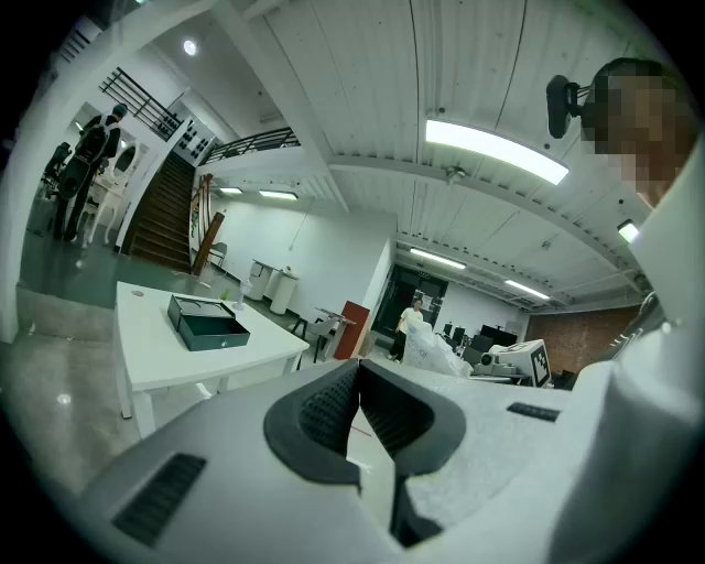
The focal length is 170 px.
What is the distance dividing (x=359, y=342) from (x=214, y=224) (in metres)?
3.460

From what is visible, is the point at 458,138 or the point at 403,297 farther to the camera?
the point at 403,297

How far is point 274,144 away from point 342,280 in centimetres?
333.2

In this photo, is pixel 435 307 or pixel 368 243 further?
pixel 435 307

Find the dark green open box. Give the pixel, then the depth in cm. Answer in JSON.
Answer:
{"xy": [204, 323], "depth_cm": 47.2}

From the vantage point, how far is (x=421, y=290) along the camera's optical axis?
4.635 meters

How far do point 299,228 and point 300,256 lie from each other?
66.2 centimetres

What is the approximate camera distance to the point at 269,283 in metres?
3.236

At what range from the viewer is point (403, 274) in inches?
189.79

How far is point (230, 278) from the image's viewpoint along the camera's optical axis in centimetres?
352.4

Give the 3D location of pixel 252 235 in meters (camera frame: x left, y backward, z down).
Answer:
(2.578, -3.743, -1.080)

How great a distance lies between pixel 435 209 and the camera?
95.71 inches

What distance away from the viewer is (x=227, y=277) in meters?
3.478

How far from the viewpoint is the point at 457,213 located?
2.248 meters

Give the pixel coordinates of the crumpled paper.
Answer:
[435, 355]

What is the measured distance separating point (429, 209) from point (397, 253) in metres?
2.115

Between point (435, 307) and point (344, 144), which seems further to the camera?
point (435, 307)

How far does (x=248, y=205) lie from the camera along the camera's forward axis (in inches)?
159.11

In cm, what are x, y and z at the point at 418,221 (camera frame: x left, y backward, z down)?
(-120.8, -297.6, -107.2)
